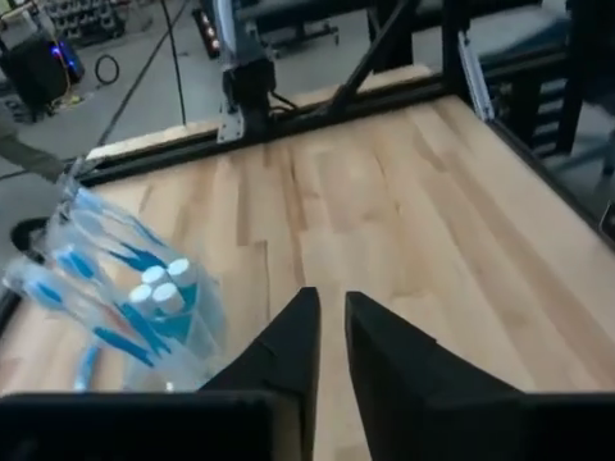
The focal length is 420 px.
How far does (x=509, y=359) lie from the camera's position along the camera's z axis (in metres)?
0.388

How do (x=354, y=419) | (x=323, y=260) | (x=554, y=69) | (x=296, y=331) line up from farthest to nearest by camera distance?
(x=554, y=69) > (x=323, y=260) > (x=354, y=419) > (x=296, y=331)

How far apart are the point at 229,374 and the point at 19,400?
33 millimetres

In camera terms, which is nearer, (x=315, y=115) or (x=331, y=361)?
(x=331, y=361)

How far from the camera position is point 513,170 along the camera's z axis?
1.944 feet

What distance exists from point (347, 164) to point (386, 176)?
0.073 metres

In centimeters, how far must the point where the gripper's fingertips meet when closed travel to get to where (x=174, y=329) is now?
32.5

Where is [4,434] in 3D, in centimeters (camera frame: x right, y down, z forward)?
(-2.7, 1.8, 3.5)

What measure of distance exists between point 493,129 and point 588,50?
276 millimetres

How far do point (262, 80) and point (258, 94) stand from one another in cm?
2.5

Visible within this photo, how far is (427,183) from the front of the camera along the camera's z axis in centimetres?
60.6

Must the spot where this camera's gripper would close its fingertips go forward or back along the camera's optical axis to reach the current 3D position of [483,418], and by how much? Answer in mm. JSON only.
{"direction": "back", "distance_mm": 67}

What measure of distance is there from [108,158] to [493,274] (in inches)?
29.13

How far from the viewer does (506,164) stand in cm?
60.8

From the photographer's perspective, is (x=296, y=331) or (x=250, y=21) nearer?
(x=296, y=331)

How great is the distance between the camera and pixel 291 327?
82 mm

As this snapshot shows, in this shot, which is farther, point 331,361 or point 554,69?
point 554,69

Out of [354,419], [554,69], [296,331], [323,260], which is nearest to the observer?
[296,331]

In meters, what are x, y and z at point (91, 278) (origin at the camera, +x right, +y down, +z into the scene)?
(-0.190, 0.042, 0.356)

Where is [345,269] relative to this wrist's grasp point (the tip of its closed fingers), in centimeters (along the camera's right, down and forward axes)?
(3.9, 2.8, 40.0)

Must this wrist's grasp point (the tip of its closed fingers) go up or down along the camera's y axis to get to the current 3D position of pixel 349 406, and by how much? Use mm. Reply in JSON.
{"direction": "down", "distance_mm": 142}

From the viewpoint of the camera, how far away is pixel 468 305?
0.440m

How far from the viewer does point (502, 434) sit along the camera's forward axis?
4.0 cm

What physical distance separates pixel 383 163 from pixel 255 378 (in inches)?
24.90

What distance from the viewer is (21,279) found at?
1.080 feet

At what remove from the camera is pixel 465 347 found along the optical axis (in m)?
0.404

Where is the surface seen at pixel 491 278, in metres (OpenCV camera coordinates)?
(0.201, 0.053, 0.460)
